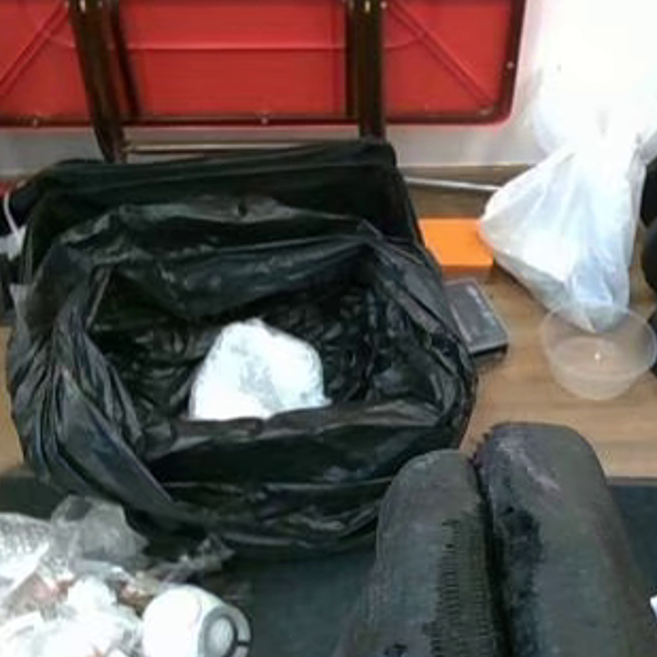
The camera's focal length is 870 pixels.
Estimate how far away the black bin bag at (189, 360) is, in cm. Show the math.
Physical size ≈ 50.1 cm
Edges: (16, 323), (467, 421)
Size in pixels = √((467 − 16)² + (421 − 323)²) = 462 px
Depth = focal length × physical size / size in pixels = 870 × 50.1 / 462 = 94.3 cm
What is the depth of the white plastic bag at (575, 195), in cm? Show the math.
Physical size ≈ 30.8 cm
Edges: (541, 301), (604, 109)
Size in pixels = √((604 − 541)² + (301 − 109)²) = 202 px
Depth = focal length × physical size / size in pixels = 870 × 30.8 / 202 = 132.7 cm
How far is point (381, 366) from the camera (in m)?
1.051
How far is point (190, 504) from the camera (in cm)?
89.8
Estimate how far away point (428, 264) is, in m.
1.028
